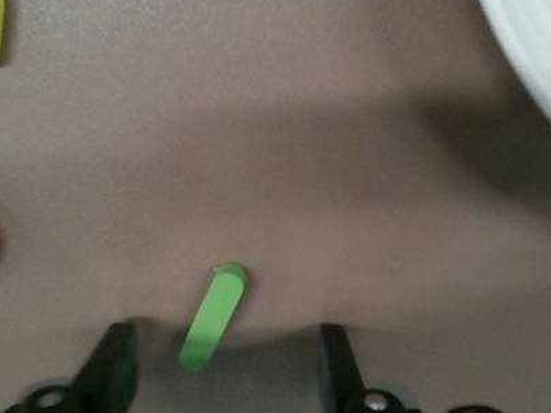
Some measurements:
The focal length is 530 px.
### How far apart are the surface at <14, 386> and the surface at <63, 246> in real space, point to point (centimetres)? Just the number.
5.1

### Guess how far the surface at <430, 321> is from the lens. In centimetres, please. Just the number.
15.3

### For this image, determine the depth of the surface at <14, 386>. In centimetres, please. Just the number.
16.9

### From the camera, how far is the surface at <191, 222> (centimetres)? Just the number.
14.9

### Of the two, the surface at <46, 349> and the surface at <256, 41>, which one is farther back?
surface at <46, 349>

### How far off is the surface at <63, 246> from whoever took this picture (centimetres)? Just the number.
15.4

